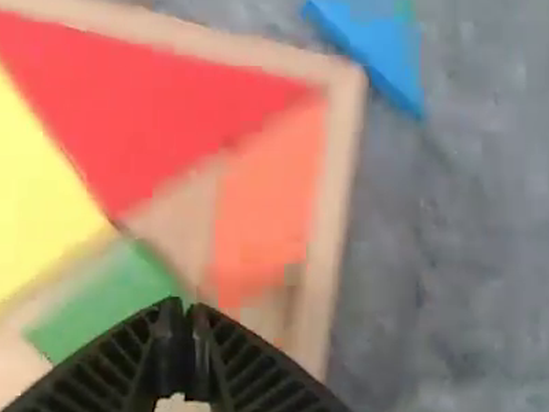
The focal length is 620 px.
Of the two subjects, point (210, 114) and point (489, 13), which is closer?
point (210, 114)

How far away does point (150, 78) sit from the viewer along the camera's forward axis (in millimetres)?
167

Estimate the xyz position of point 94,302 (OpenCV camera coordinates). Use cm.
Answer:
(-4.7, 2.5, 15.9)

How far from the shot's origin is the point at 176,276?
168 millimetres

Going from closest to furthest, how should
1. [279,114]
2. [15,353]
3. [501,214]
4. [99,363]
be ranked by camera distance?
1. [99,363]
2. [15,353]
3. [279,114]
4. [501,214]

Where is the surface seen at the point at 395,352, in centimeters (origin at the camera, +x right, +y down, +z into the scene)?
(3.6, 4.3, 18.9)

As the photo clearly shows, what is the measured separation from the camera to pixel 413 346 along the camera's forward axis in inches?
7.53

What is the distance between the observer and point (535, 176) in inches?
8.24

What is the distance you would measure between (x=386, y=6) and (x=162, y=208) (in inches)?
3.69

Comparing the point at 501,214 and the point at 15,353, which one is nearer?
the point at 15,353

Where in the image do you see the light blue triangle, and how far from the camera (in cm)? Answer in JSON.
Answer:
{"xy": [376, 33], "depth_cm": 19.1}

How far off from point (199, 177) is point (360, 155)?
0.051m

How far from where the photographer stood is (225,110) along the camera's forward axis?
0.567 ft

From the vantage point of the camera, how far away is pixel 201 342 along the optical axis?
11.4 centimetres

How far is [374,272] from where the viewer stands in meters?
0.190

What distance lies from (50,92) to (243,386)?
0.098 meters

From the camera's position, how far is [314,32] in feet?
0.626

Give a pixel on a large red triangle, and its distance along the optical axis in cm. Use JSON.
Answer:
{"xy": [121, 96], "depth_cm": 16.5}

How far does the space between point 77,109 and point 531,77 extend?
0.475ft
